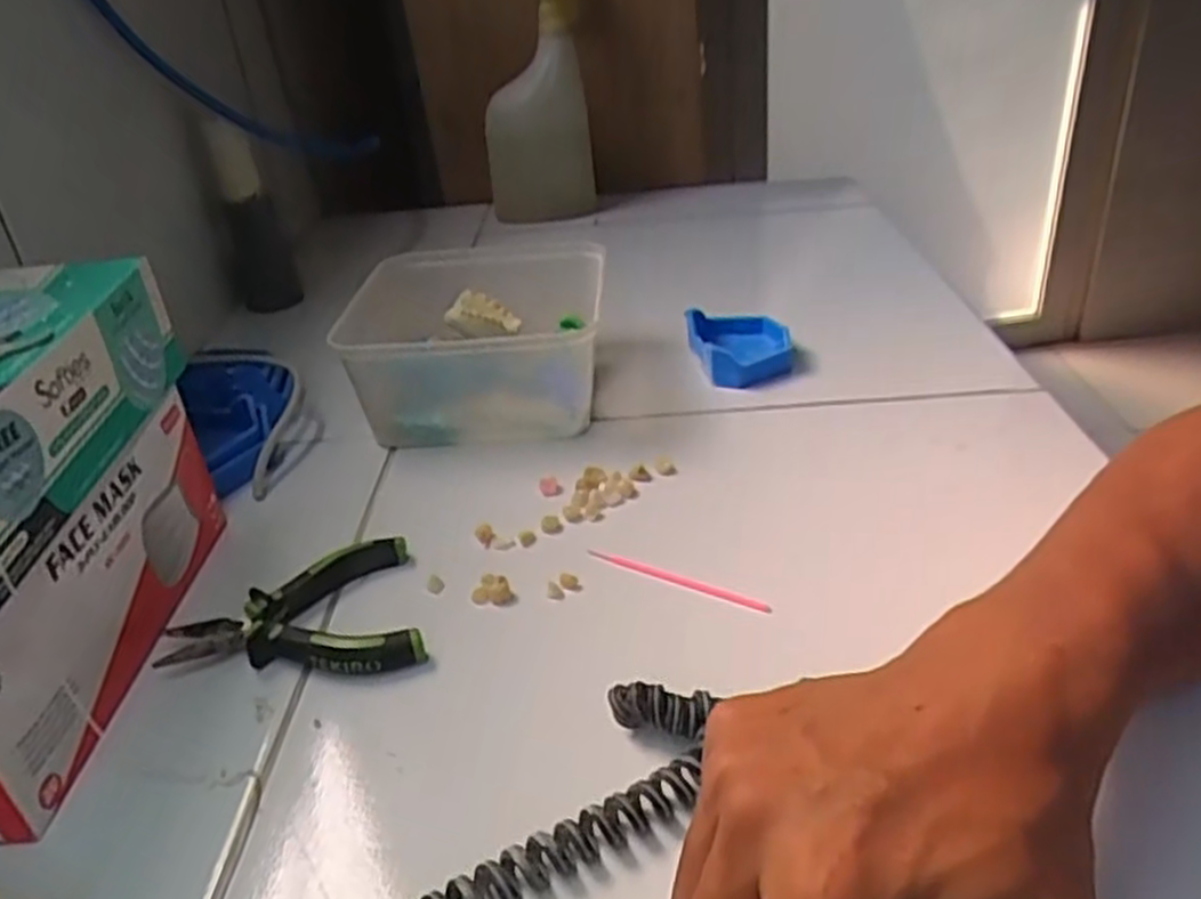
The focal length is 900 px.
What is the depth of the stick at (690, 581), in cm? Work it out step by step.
Edge pixels: (588, 551), (771, 610)
True size across the line of sight ≈ 9.2 cm
Size in the image = √((771 - 588)² + (610 - 551)²) = 192 px
Depth = focal length × true size / size in the image = 900 × 9.2 / 192 = 43.1 cm
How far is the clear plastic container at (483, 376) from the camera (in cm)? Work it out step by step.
Edge pixels: (327, 342), (595, 342)
True size across the line of sight ≈ 17.7 cm
Size in the image = 595 - 327 = 268 px
Depth = focal length × true size / size in the image = 900 × 17.7 / 268 = 59.4 cm
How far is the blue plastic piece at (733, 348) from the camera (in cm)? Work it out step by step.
Edge pixels: (690, 348), (794, 348)
True size across the line of sight ≈ 7.1 cm
Size in the image = 794 - 690 = 104 px
Depth = focal length × true size / size in the image = 900 × 7.1 / 104 = 61.4 cm
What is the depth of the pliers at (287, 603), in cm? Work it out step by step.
Edge pixels: (152, 665), (404, 541)
True size across the line of sight ≈ 12.8 cm
Size in the image = √((404 - 152)² + (665 - 541)²) = 281 px
Depth = focal length × true size / size in the image = 900 × 12.8 / 281 = 41.0 cm
